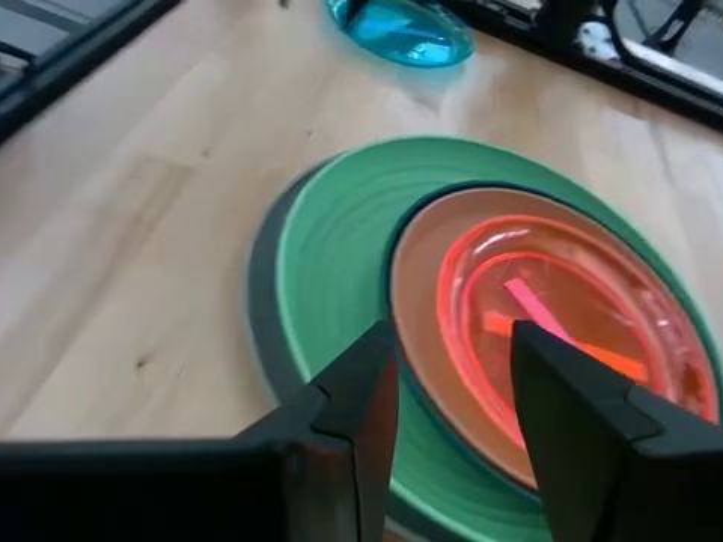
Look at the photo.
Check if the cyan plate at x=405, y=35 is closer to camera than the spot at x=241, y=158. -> no
